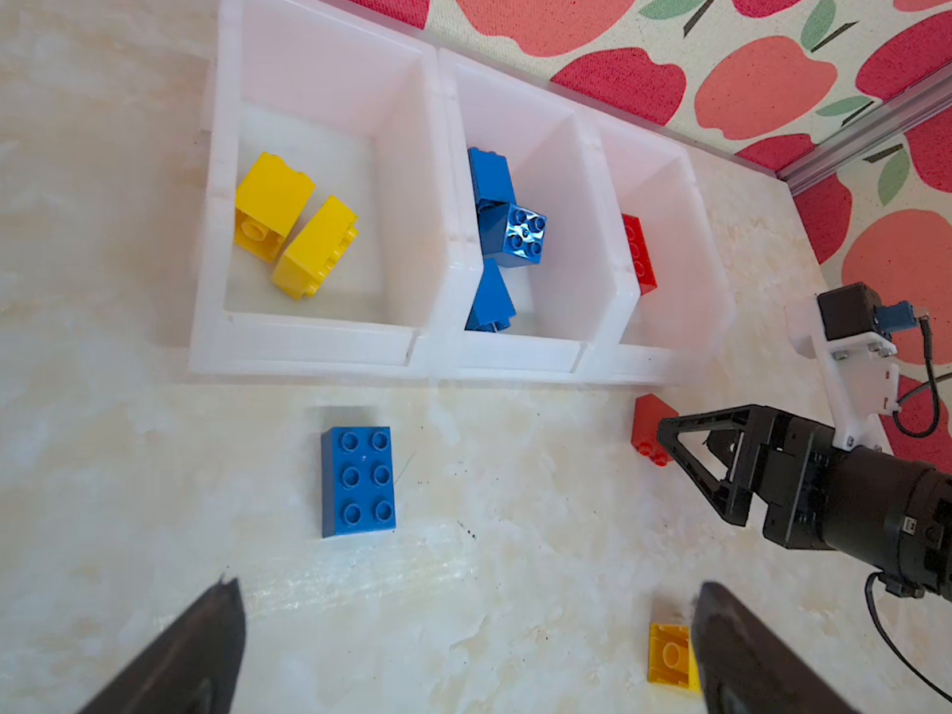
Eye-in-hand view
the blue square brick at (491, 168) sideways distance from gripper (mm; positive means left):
-21
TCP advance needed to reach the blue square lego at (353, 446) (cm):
15.1
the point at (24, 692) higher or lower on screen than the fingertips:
lower
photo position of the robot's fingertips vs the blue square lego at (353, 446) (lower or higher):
lower
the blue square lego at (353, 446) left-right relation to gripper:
left
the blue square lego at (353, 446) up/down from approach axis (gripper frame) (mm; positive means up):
-95
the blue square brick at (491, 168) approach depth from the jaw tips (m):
0.319
